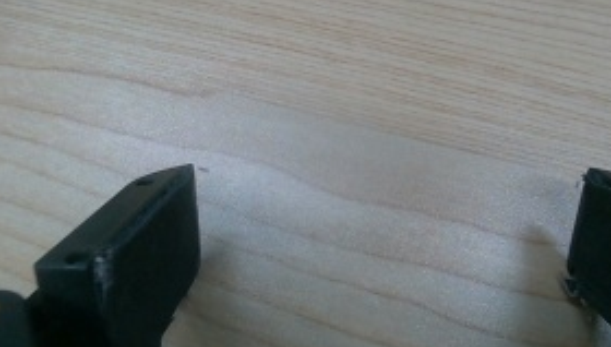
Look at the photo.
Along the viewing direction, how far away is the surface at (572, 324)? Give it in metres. The depth is 0.092 m.
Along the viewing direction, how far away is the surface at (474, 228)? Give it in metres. The depth is 0.103 m.
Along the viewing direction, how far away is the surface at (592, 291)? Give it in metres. The depth is 0.082 m.
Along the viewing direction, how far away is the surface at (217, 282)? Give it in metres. The depth is 0.101 m.
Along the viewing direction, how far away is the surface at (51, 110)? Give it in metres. The depth is 0.126 m.
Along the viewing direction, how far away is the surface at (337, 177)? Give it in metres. The depth is 0.111 m.
